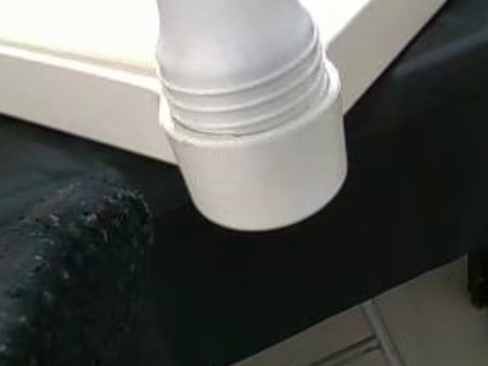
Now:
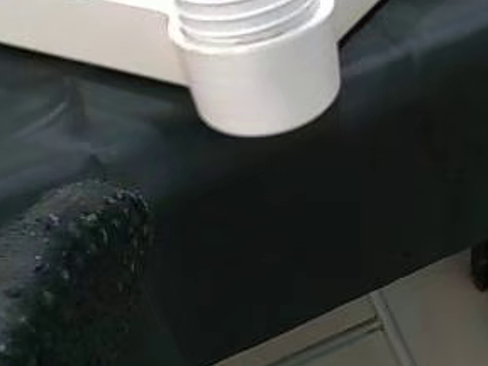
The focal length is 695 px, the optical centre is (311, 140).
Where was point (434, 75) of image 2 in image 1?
[416, 96]
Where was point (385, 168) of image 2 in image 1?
[369, 187]
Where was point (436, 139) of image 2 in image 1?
[419, 159]
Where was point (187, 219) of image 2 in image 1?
[177, 238]
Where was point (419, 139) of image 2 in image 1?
[402, 159]
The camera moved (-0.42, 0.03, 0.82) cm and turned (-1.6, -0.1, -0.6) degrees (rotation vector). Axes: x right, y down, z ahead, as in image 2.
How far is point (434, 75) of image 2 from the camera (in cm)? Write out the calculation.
Same point in image 1: (416, 96)
Lens distortion: small
Without the rotation = (416, 96) rotated by (1.6, 0.1, 0.6) degrees = (418, 78)
Shift in x = 418 - 434 = -16 px
Pixels from centre = 418 - 311 = 107 px
Depth = (focal length · move right - pixels from centre · move ahead) / shift = (695 · (-0.42) - 107 · 0.82) / (-16) = (-291.9 - 87.74) / (-16) = -379.64 / (-16) = 23.7 cm
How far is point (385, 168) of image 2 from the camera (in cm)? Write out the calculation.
Same point in image 1: (369, 187)
Lens distortion: small
Without the rotation = (369, 187) rotated by (1.6, 0.1, 0.6) degrees = (370, 168)
Shift in x = 370 - 385 = -15 px
Pixels from centre = 370 - 311 = 59 px
Depth = (focal length · move right - pixels from centre · move ahead) / shift = (695 · (-0.42) - 59 · 0.82) / (-15) = (-291.9 - 48.38) / (-15) = -340.28 / (-15) = 22.7 cm
